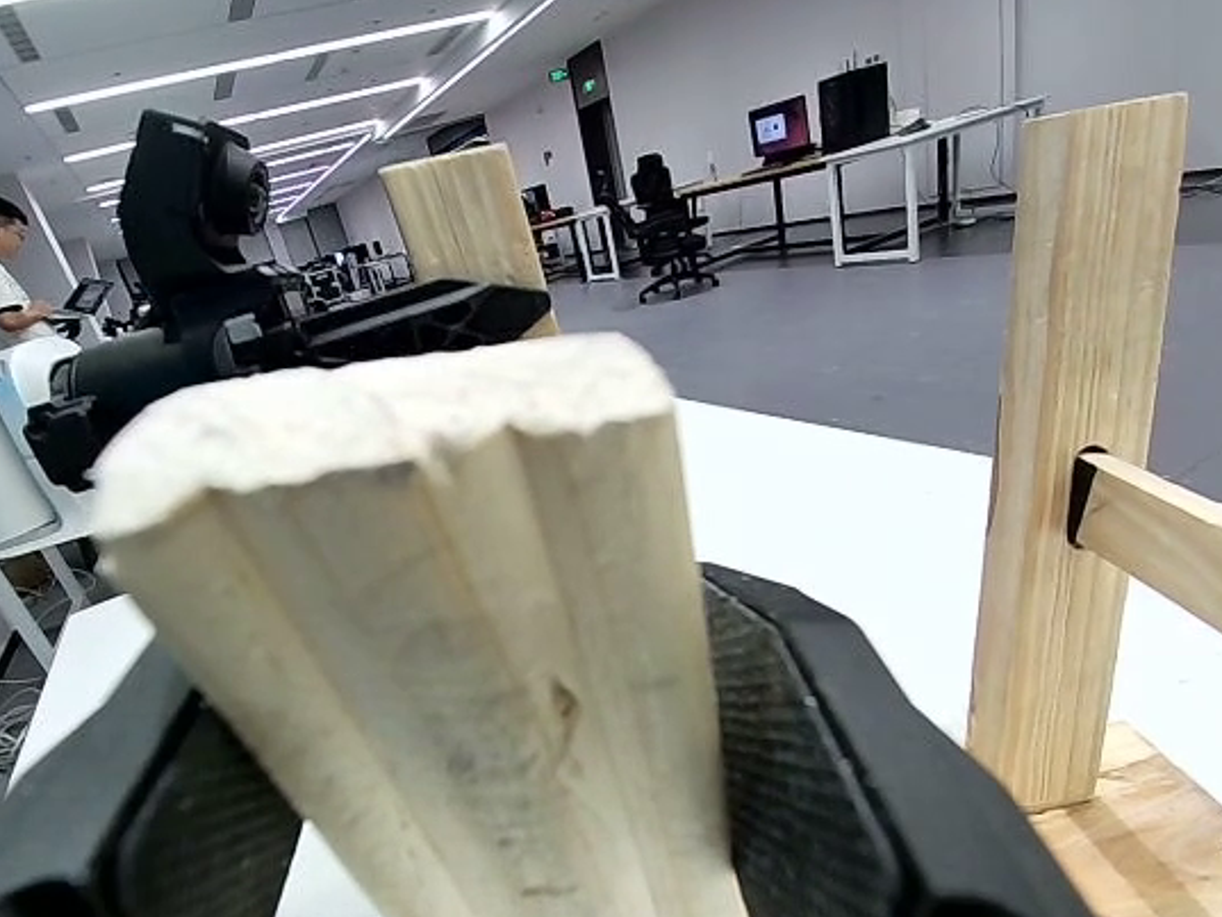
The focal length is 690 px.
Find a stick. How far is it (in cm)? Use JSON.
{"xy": [1102, 167], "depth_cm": 16.8}
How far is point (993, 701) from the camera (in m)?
0.232
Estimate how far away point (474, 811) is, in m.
0.070
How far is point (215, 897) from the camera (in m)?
0.062
